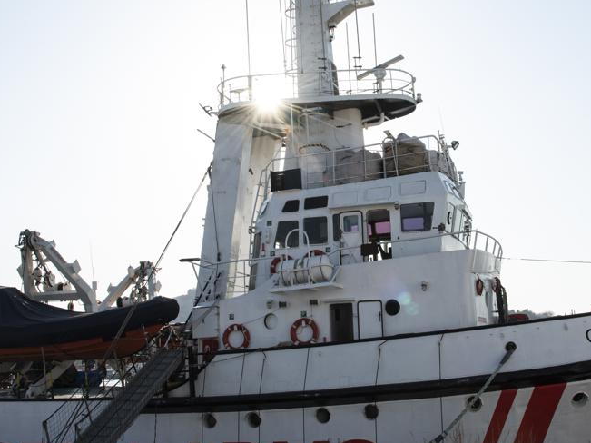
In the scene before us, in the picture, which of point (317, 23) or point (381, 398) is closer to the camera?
point (381, 398)

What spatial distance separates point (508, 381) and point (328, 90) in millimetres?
8001

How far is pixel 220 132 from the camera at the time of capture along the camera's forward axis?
16417 millimetres

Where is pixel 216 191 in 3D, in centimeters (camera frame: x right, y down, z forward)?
(-164, -64, 1600)

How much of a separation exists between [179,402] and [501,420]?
17.2 feet

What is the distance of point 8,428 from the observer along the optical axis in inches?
562

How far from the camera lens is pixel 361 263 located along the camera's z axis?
12.3m

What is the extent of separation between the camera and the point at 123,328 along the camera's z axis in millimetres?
12945

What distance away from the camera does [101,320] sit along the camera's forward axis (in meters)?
13.4

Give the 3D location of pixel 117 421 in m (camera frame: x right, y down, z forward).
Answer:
(-2.77, 3.13, 12.03)

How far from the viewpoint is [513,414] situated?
33.0ft

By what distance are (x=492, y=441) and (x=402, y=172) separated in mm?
5229

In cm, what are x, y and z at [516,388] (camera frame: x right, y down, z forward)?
(299, 227, 1009)

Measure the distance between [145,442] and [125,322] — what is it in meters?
2.04

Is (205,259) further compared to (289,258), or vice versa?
(205,259)

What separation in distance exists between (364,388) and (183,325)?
4.17 metres

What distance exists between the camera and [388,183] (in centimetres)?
1303

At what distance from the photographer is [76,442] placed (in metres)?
11.7

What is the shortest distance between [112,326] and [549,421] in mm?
7437

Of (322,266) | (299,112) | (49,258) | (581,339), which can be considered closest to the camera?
(581,339)

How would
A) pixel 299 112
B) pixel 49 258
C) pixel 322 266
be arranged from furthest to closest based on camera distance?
pixel 49 258 > pixel 299 112 > pixel 322 266

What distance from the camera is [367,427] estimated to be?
35.9 ft
